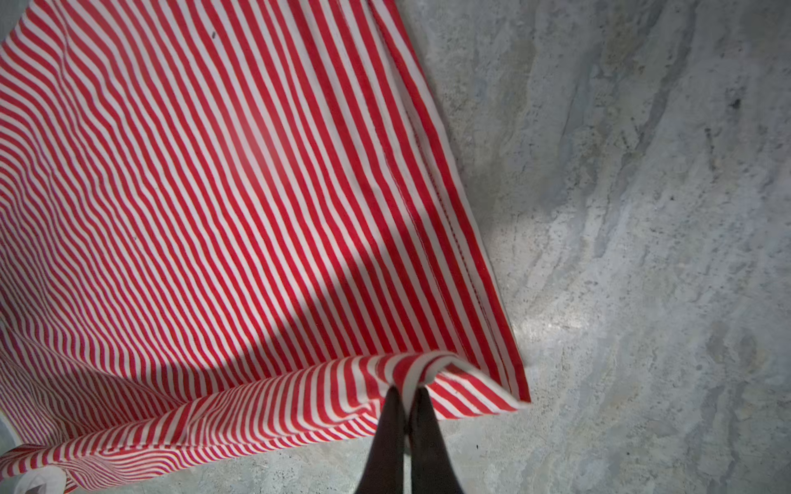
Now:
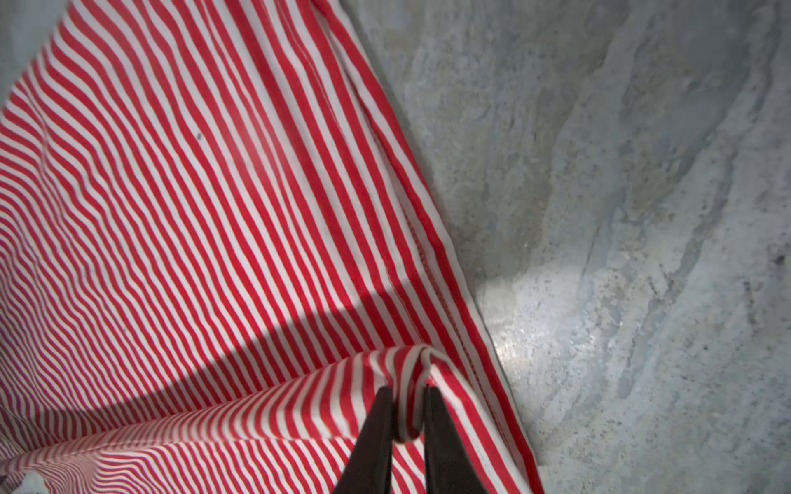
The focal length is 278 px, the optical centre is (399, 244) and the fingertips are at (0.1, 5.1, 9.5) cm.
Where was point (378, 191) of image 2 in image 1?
[379, 80]
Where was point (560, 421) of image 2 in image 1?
[542, 287]
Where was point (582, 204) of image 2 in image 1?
[562, 64]
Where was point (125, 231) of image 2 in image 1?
[138, 137]
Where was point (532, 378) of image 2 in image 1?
[517, 245]
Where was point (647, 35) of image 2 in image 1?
out of view
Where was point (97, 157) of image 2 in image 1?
[115, 61]
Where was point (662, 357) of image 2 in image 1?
[634, 211]
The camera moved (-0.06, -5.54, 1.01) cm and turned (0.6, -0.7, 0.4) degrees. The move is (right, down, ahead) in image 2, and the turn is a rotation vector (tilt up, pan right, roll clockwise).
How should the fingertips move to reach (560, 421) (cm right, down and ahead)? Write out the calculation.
Match in image 1: (542, 287)
Lens distortion: small
Corrected for the turn = (542, 287) rotated by (-0.6, 0.7, -0.4) degrees = (547, 289)
Parallax in y = 289 - 421 = -132 px
Pixels from centre = 289 - 244 = 45 px
Depth = (focal length · move down - pixels from centre · move ahead) / parallax = (278 · (-5.54) - 45 · 1.01) / (-132) = (-1540.12 - 45.45) / (-132) = -1585.57 / (-132) = 12.0 cm
Right of the camera ≈ 7.0 cm
Down from the camera ≈ 7.1 cm
From the fingertips = (right, down, depth) - fingertips = (7.0, 7.1, 12.0) - (0.1, 5.1, 9.5) = (6.9, 2.0, 2.5) cm
Between the fingers? no
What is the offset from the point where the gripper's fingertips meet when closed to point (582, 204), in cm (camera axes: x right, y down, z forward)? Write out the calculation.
Match in image 1: (562, 64)
Lens distortion: small
Corrected for the turn = (562, 64) rotated by (-0.6, 0.7, -0.4) degrees = (564, 66)
Parallax in y = 66 - 204 = -138 px
Pixels from centre = 66 - 244 = -178 px
Depth = (focal length · move down - pixels from centre · move ahead) / parallax = (278 · (-5.54) - (-178) · 1.01) / (-138) = (-1540.12 - (-179.78)) / (-138) = -1360.34 / (-138) = 9.9 cm
Right of the camera = (x - centre x) · depth / focal length = (582 - 399) · 9.9 / 278 = 6.5 cm
Down from the camera = (y - centre y) · depth / focal length = (204 - 244) · 9.9 / 278 = -1.4 cm
From the fingertips = (right, down, depth) - fingertips = (6.5, -1.4, 9.9) - (0.1, 5.1, 9.5) = (6.4, -6.5, 0.4) cm
Between the fingers? no
